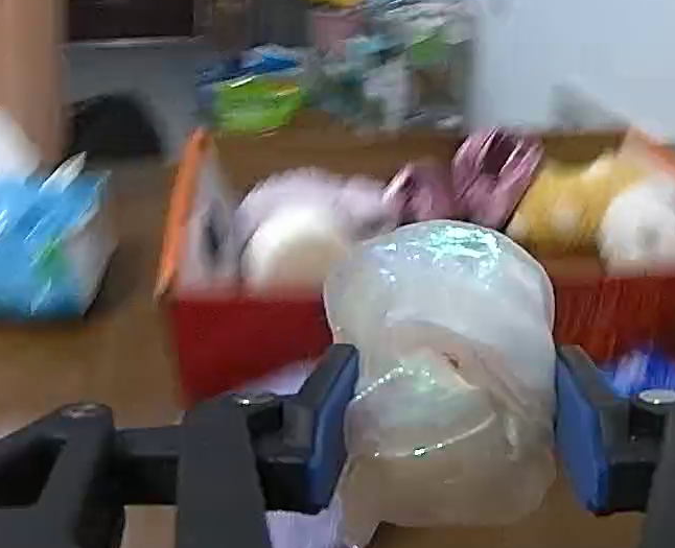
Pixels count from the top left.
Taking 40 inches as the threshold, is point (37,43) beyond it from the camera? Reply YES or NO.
NO
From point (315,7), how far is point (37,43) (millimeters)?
Estimated: 2373 millimeters.
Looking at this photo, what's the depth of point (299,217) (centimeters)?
Its depth is about 43.0 centimeters.
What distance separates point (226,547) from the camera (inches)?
Depth: 2.8 inches.
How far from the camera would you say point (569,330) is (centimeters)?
Estimated at 36.6 centimeters.
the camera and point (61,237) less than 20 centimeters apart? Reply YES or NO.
NO
